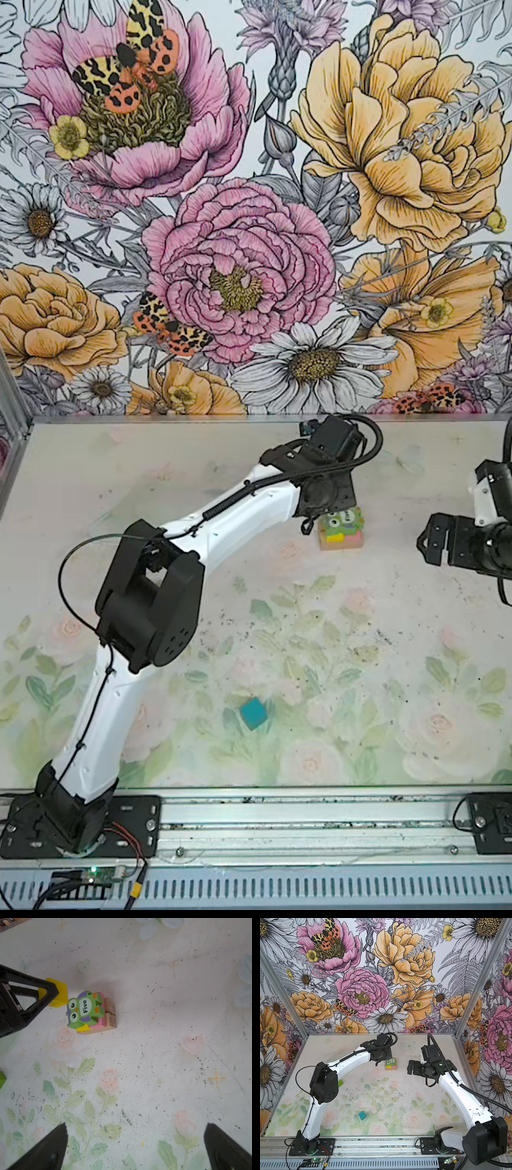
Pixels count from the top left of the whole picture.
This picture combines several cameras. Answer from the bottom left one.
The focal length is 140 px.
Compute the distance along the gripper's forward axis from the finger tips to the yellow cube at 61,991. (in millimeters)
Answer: 173 millimeters
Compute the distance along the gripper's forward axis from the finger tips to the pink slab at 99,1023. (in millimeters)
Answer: 190 millimeters
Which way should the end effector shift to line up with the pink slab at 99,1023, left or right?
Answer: left
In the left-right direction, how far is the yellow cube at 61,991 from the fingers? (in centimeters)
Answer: left: 11.2 centimeters
